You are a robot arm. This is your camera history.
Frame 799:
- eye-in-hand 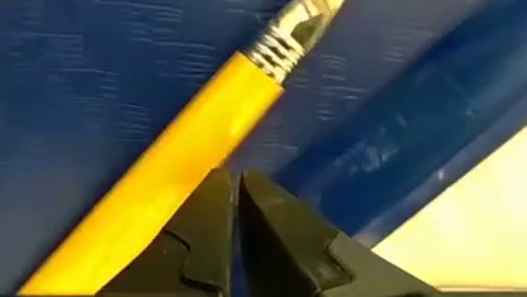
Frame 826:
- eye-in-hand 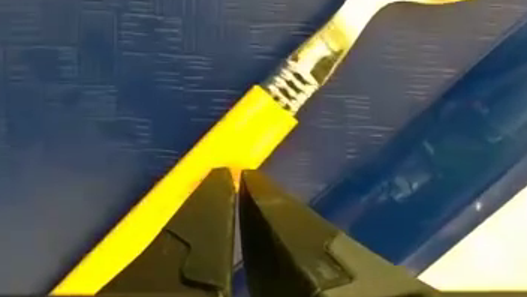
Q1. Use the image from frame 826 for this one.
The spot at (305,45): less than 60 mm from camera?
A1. no

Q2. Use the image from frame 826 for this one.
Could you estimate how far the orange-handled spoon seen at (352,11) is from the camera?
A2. It's roughly 126 mm from the lens.

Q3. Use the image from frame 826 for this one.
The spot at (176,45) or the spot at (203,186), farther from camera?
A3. The spot at (176,45) is farther.

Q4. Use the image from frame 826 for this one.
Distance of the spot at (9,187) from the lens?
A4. It's about 133 mm away.

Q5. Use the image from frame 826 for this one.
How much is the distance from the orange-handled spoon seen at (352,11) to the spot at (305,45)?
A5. 14 mm or so.

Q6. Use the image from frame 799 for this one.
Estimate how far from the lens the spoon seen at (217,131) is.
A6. The spoon seen at (217,131) sits about 121 mm away.

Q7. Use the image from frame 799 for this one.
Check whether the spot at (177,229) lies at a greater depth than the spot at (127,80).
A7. no

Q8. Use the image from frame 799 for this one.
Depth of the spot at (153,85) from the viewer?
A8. Around 127 mm.

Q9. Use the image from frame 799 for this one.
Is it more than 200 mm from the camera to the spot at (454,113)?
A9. no

